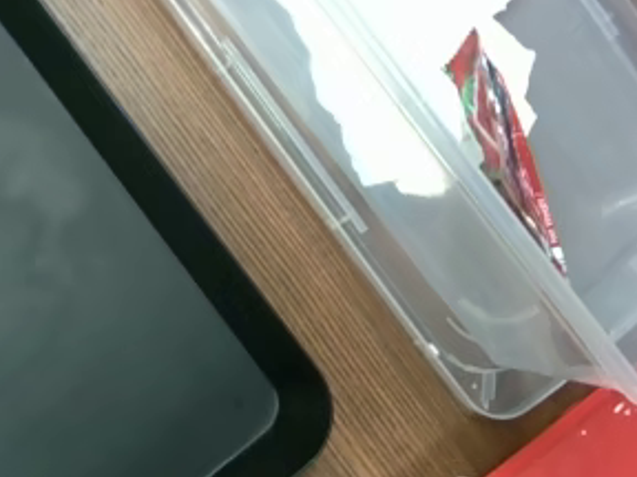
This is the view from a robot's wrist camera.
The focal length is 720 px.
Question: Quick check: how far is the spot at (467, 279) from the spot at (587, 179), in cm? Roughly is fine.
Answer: 9 cm.

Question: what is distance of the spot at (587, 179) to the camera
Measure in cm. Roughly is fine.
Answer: 37 cm.

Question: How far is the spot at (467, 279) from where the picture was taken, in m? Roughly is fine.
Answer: 0.32 m.

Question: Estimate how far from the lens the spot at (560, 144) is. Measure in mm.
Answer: 367 mm.

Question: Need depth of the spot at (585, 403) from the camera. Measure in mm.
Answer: 350 mm.

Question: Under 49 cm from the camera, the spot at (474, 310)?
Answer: Yes.

